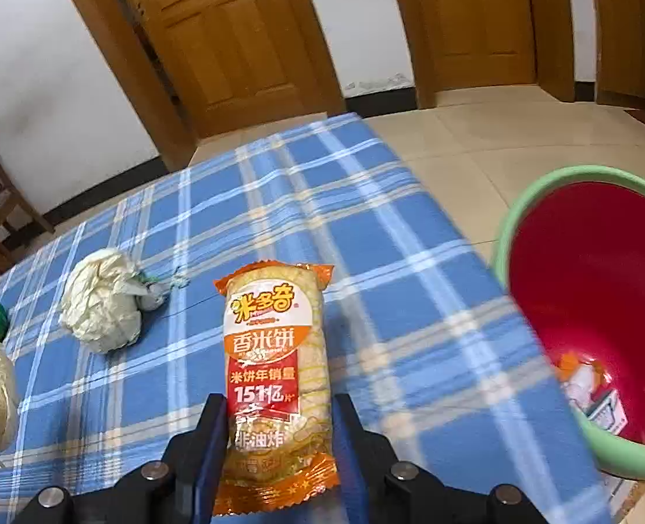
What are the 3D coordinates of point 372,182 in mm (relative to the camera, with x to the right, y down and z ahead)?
(39, -61, 267)

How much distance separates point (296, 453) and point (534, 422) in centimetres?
10.1

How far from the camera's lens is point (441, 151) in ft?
4.343

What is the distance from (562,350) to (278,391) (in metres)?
0.417

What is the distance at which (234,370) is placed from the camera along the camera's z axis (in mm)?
119

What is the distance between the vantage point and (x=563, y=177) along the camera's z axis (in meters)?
0.247

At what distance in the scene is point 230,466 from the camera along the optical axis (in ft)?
0.327

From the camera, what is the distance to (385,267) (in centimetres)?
20.3

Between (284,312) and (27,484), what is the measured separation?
0.724 feet

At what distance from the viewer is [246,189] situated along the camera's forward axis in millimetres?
306

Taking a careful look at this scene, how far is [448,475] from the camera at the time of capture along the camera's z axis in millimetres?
116

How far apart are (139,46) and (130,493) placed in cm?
204.0

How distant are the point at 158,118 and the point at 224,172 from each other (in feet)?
5.262

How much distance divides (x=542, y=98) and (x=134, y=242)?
211.4cm

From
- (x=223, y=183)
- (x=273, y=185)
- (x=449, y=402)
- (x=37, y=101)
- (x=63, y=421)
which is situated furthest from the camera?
(x=37, y=101)

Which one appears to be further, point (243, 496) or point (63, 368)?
point (63, 368)

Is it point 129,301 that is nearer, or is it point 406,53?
point 129,301

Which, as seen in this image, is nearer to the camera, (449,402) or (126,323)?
(449,402)

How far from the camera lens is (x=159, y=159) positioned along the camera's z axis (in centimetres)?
174.7

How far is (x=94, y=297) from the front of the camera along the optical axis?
0.185 m

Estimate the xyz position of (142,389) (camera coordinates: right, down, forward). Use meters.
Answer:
(-0.105, 0.073, 0.180)

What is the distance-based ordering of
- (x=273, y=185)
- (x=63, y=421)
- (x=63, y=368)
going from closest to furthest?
(x=63, y=421)
(x=63, y=368)
(x=273, y=185)

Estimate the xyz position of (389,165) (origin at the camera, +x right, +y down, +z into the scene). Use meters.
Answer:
(0.055, -0.078, 0.278)
